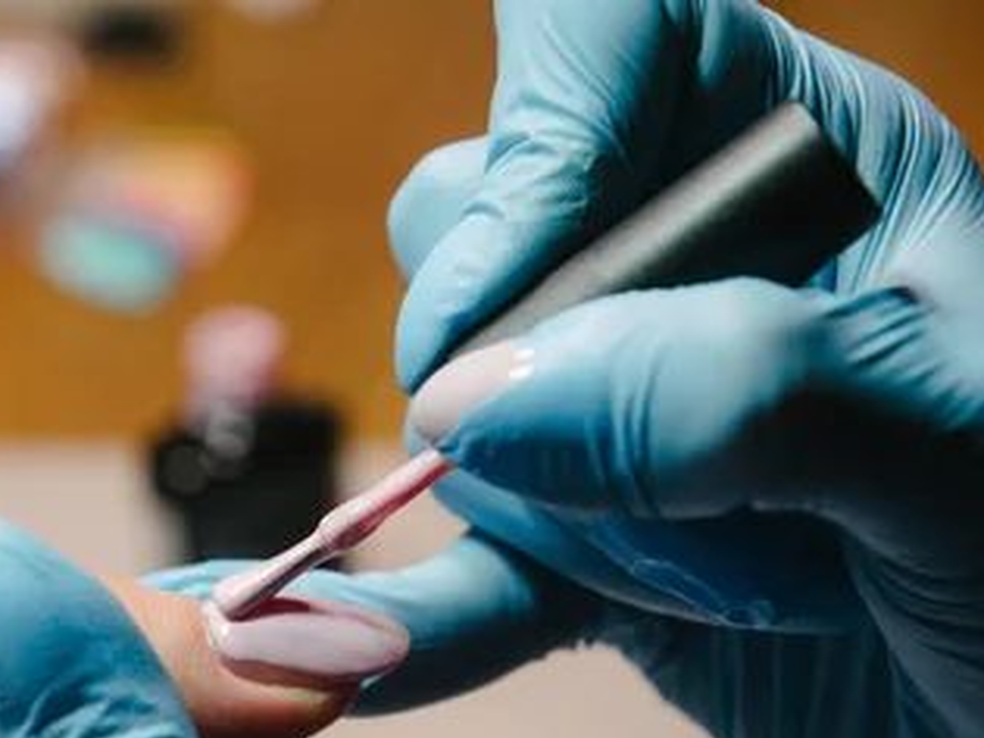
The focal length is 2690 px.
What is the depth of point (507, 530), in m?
0.250
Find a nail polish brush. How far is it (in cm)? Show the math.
Location: (651, 248)
Opposite edges: (213, 605), (832, 142)
Span in the image = √((832 − 213)² + (605 − 142)²) = 773 px
Physical span ≈ 6.0 cm
Depth = focal length × physical span ÷ span in the image = 2690 × 6.0 ÷ 773 = 20.9 cm
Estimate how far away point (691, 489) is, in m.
0.204
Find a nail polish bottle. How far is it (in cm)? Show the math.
Location: (245, 445)
Opposite edges: (242, 308), (245, 558)
Span in the image = √((245 − 242)² + (558 − 308)²) = 250 px
Physical span ≈ 3.1 cm
Depth = focal length × physical span ÷ span in the image = 2690 × 3.1 ÷ 250 = 33.4 cm
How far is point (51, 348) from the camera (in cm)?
40.5
